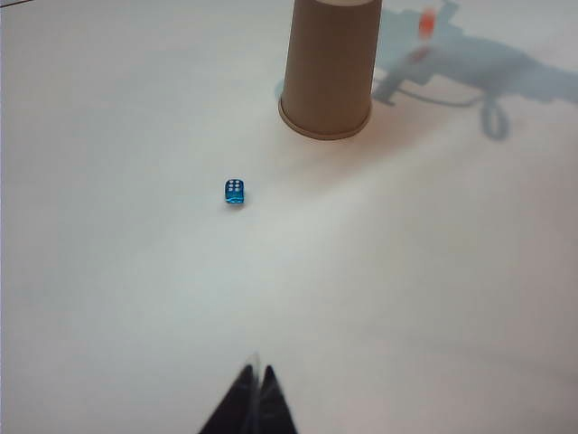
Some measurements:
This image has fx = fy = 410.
depth at the spot at pixel (x=536, y=353) = 22.0 cm
the spot at pixel (x=18, y=117) distance from lens = 30.4 cm
distance the spot at pixel (x=324, y=157) to the spot at pixel (x=533, y=294) = 15.7 cm
the spot at pixel (x=533, y=294) camera distance = 24.0 cm
viewer distance to the spot at pixel (x=504, y=241) = 26.0 cm
lens-to-spot at pixel (x=324, y=157) distance = 29.5 cm
